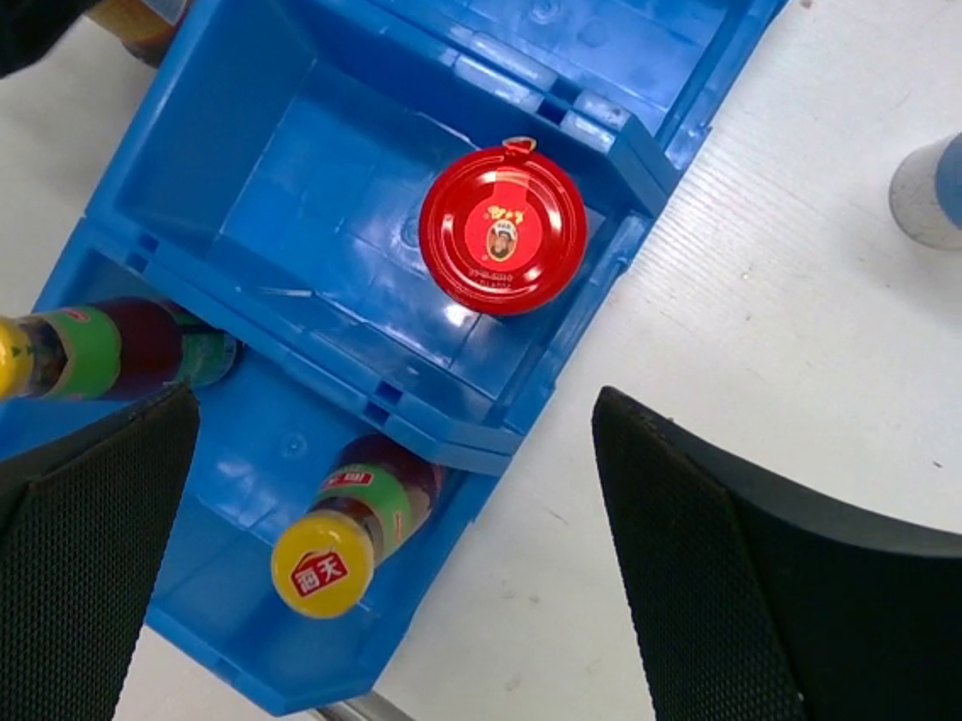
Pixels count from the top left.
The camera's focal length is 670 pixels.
how wide would u say the yellow-capped bottle near x=380, y=492 is
The span of the yellow-capped bottle near x=380, y=492 from edge to edge is 3.4 centimetres.
I'd like the distance from the camera to the yellow-capped bottle near x=380, y=492.
From the viewpoint of this photo, the yellow-capped bottle near x=380, y=492 is 25.9 centimetres away.
